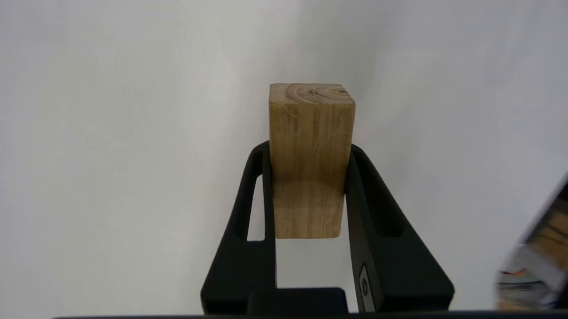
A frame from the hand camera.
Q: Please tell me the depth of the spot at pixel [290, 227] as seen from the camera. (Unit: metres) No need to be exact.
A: approx. 0.12 metres
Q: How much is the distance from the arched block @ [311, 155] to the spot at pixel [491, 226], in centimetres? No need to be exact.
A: approx. 20 centimetres
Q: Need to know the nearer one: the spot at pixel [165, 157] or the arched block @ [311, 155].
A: the arched block @ [311, 155]
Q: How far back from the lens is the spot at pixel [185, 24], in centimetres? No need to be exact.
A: approx. 17 centimetres
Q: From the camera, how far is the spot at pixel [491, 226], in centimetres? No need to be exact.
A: approx. 22 centimetres
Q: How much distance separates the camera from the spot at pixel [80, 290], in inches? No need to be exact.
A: approx. 9 inches
